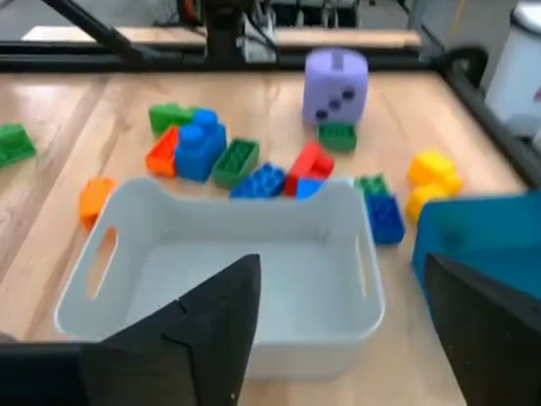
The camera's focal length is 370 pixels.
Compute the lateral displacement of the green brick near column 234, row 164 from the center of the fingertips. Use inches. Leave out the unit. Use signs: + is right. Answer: -3.5
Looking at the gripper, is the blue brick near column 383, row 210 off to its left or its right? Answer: right
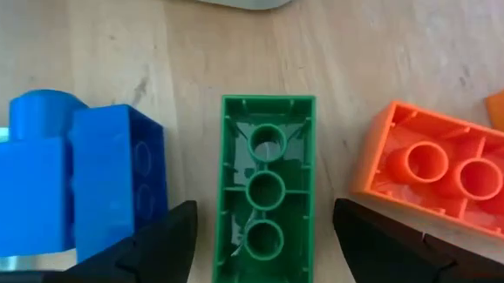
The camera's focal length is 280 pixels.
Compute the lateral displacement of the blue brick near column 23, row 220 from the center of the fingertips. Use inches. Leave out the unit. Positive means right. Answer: -3.1
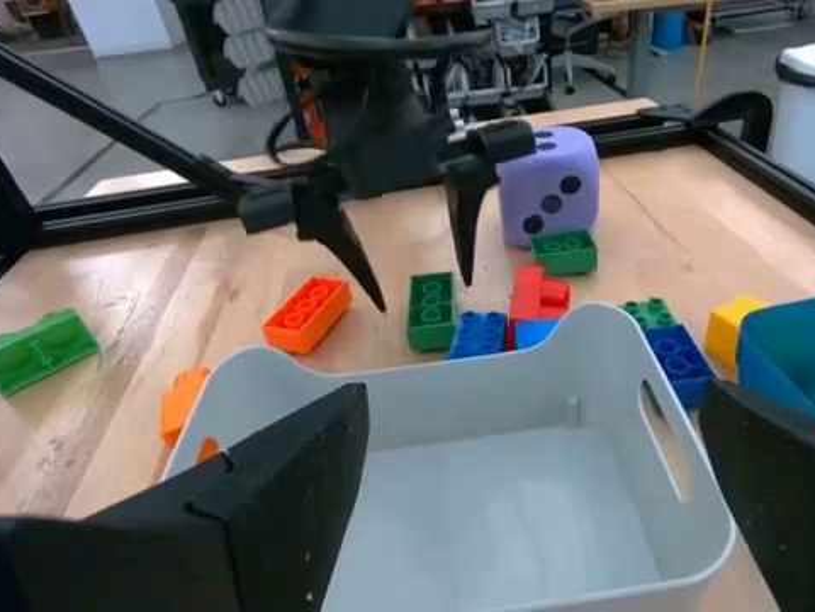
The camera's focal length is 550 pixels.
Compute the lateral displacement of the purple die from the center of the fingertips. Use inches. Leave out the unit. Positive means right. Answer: +1.6
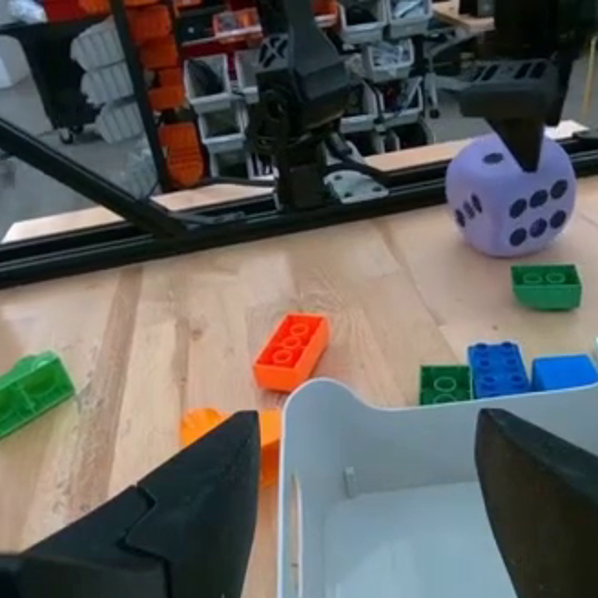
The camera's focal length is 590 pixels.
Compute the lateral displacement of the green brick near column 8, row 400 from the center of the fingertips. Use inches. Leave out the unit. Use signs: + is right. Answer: -8.4
